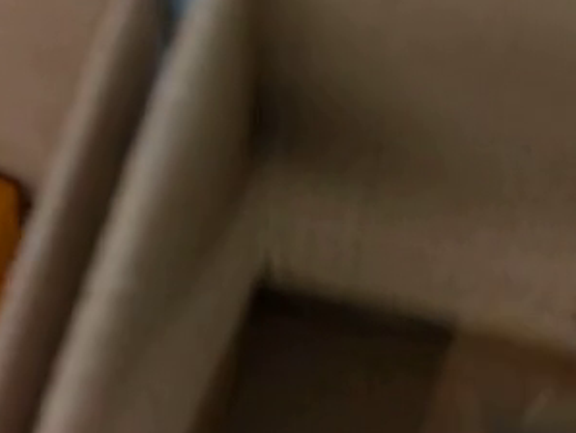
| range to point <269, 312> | 13.8 inches. |
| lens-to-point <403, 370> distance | 13.5 inches. |
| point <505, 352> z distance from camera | 13.6 inches. |
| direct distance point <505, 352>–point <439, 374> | 0.8 inches. |
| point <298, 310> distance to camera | 13.8 inches. |
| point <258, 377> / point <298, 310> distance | 1.0 inches. |
